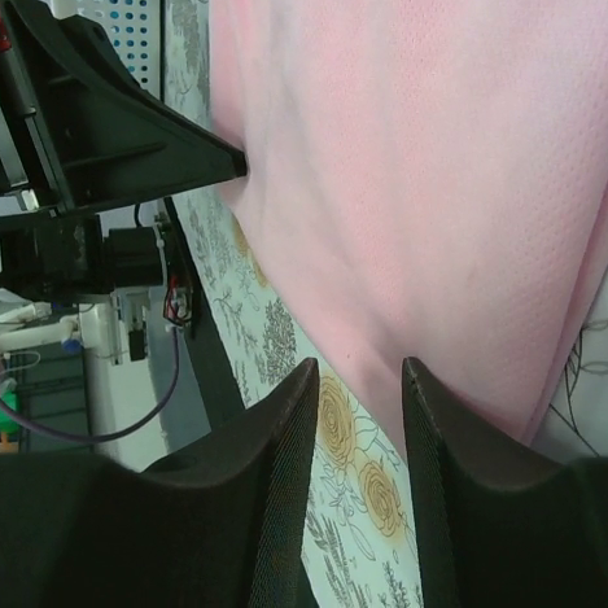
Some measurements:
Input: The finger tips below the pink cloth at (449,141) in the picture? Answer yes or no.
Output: Yes.
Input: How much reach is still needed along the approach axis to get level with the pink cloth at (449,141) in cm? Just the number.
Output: 2.1
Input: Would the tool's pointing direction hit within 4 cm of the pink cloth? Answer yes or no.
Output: No.
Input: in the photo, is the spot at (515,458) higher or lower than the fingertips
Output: Lower.
